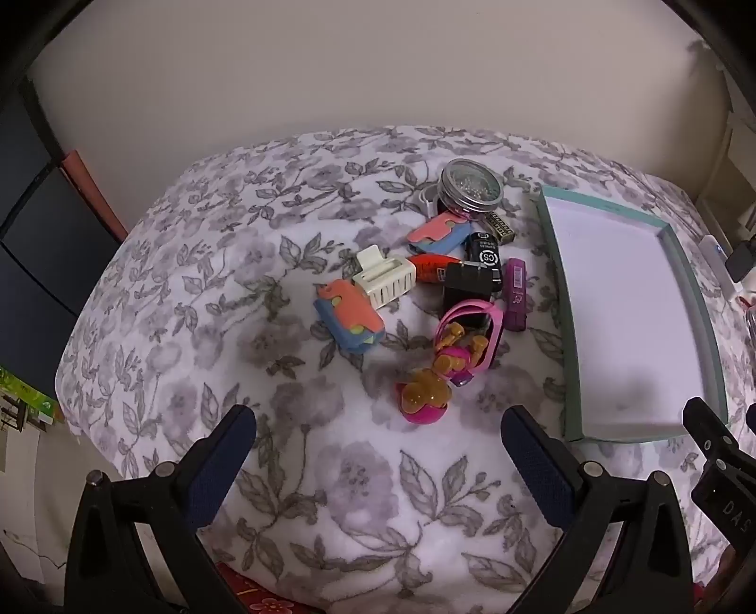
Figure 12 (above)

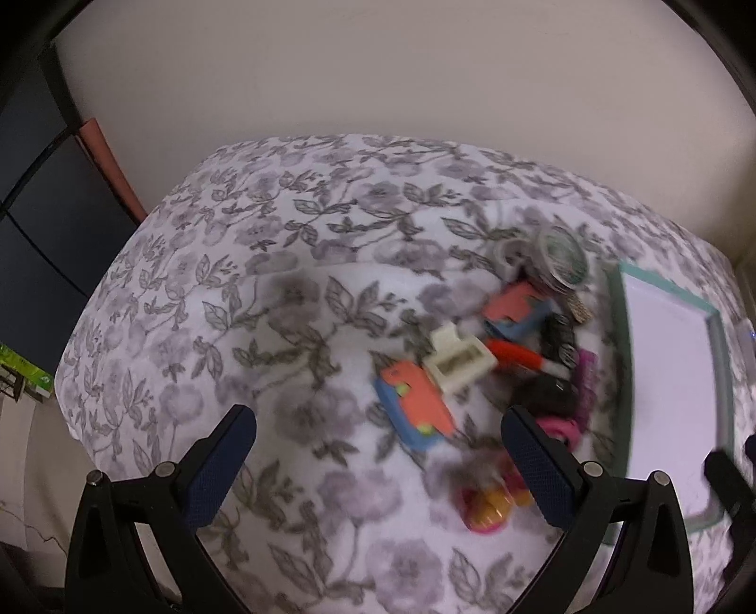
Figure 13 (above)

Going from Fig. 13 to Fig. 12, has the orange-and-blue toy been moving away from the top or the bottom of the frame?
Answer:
The bottom
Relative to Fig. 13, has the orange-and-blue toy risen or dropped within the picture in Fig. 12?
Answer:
Risen
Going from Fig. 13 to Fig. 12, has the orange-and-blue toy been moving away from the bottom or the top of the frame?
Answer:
The bottom
